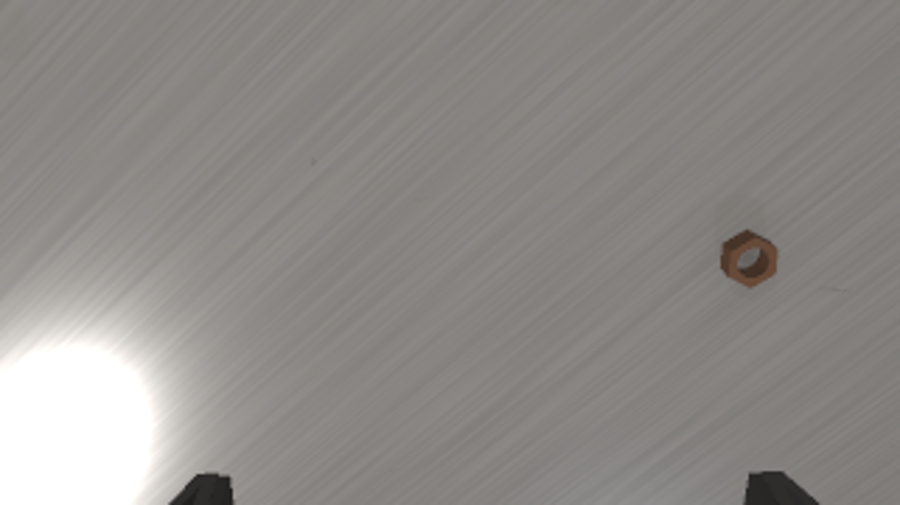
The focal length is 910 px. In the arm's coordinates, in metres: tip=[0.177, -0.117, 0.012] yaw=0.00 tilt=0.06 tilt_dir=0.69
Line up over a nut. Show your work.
Nut: pixel (758, 267)
Going straight down, the gripper lands at: (464, 366)
Offset right in the picture ~ 0.060 m
Offset up in the picture ~ 0.022 m
Picture right, in the arm's axes = (cos(yaw), sin(yaw)) = (cos(0.00), sin(0.00)) = (1.000, 0.000)
Picture up, in the arm's axes = (-sin(yaw), cos(yaw)) = (0.000, 1.000)
Move = offset right * picture right + offset up * picture up = 0.060 * (1.000, 0.000) + 0.022 * (0.000, 1.000) = (0.060, 0.022) m
New position = tip + move = (0.177, -0.117) + (0.060, 0.022) = (0.237, -0.095) m
Length of the move = sqrt(0.060**2 + 0.022**2) = 0.064 m
Already lined up (within 0.02 m)? 0.064 >= 0.02, so no
